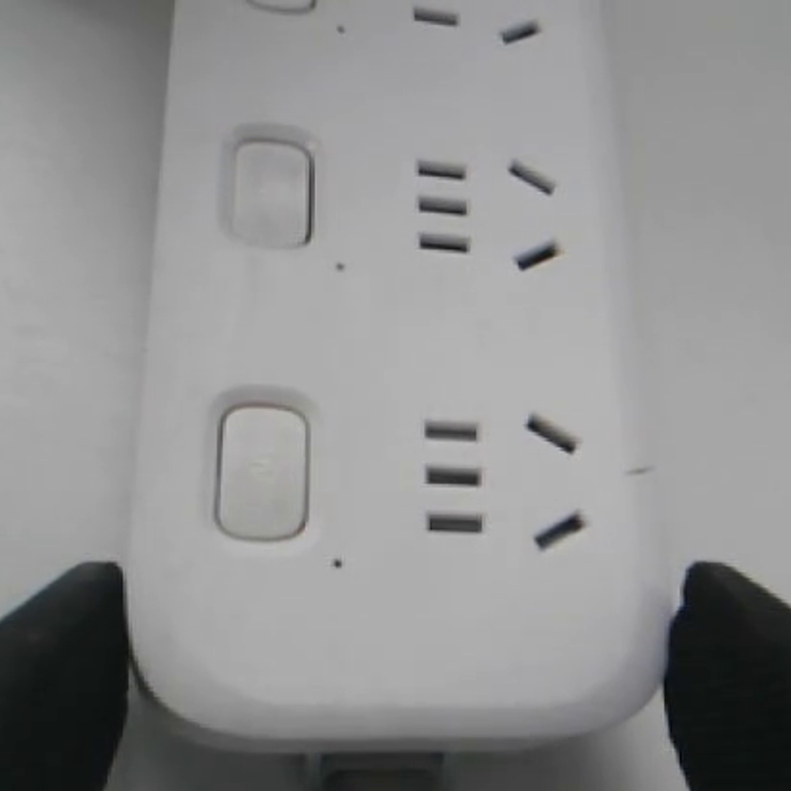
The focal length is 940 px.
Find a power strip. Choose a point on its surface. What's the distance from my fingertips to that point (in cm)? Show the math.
Where the fingertips would meet: pixel (409, 669), depth ≈ 12.0 cm
Power strip: pixel (400, 615), depth ≈ 10.3 cm
Ahead = object depth - fingertip depth = 10.3 - 12.0 = -1.7 cm
Right of the fingertips ≈ -0.1 cm
Down from the fingertips ≈ -1.0 cm
Total distance = √(ahead² + right² + down²) = √((-1.7)² + (-0.1)² + (-1.0)²) = 2.0 cm
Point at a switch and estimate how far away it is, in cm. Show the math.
Position in the image: (262, 467)
Opposite edges: (263, 406), (263, 540)
Apparent span = 540 - 406 = 134 px
True span ≈ 1.6 cm
Depth = focal length · true span / apparent span = 940 · 1.6 / 134 = 11.2 cm
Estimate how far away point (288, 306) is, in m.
0.114
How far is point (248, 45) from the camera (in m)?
0.127
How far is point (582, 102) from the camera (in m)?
0.132
